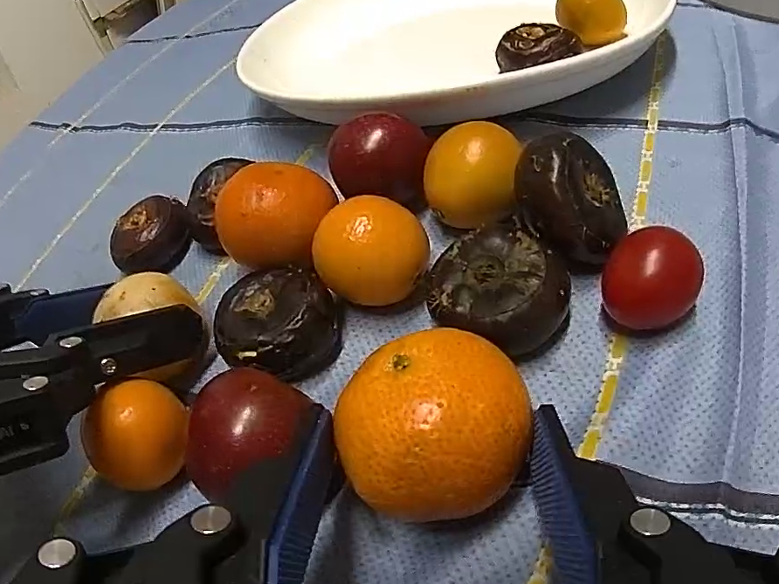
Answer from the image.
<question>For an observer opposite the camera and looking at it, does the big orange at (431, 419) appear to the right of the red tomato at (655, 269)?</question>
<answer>yes</answer>
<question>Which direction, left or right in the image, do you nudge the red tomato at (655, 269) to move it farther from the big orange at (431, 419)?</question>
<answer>right</answer>
